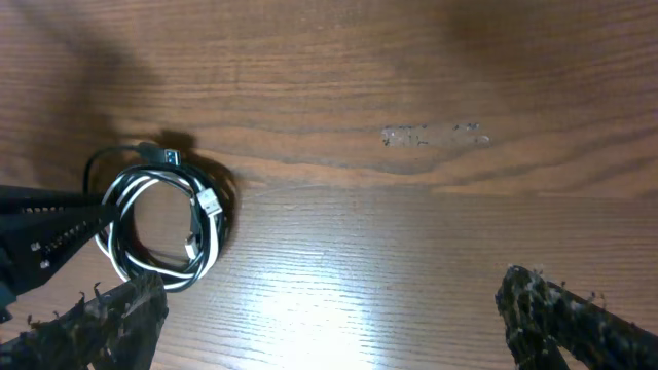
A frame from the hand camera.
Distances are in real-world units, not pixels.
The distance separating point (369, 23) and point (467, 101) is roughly 10 centimeters.
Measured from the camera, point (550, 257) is 25 centimeters away.
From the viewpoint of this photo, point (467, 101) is 26 centimeters away.
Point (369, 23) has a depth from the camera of 27 centimeters.
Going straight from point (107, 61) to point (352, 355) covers 35 centimeters.
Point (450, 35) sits 26 centimeters from the camera.
